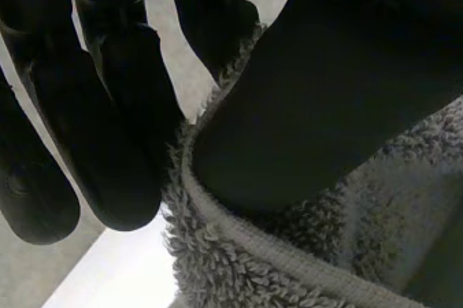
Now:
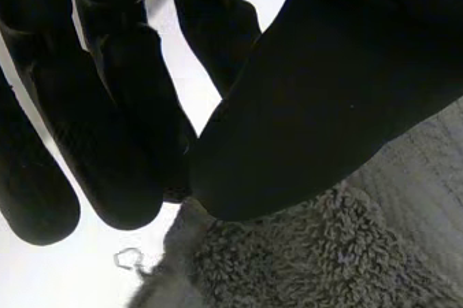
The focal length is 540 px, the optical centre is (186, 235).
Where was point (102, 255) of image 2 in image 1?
out of view
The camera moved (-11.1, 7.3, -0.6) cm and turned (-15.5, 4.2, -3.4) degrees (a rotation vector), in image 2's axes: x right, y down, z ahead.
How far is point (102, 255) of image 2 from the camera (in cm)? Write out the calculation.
Same point in image 1: out of view, so can't triangulate
Depth by eye ≈ 45.2 cm
